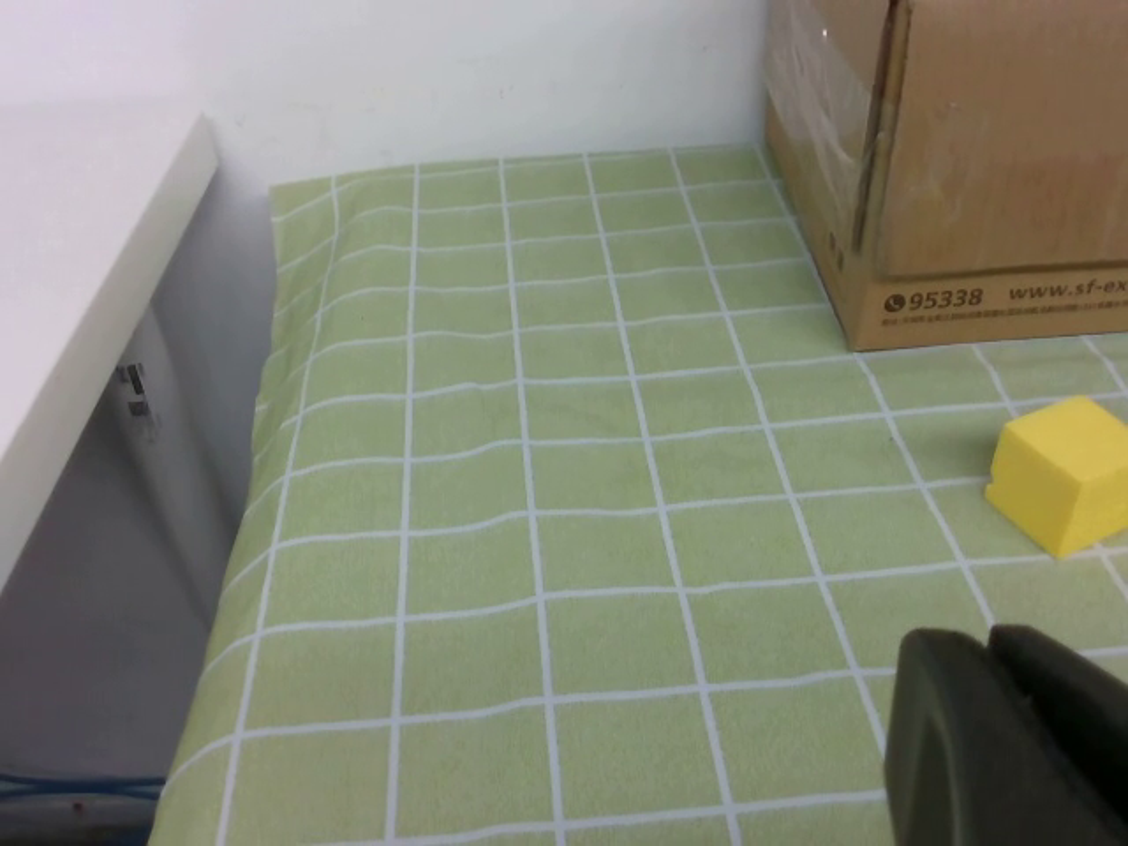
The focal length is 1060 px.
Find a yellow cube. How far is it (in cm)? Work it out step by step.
Position in the image: (1060, 471)
Edge pixels: (1056, 404), (1056, 556)
Size in the image = 556 - 404 = 152 px
Actual size ~ 5.4 cm
Distance = focal length * actual size / size in the image = 1060 * 5.4 / 152 = 37.7 cm
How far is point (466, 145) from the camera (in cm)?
63.4
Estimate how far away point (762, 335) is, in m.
0.48
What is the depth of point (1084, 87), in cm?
38.3
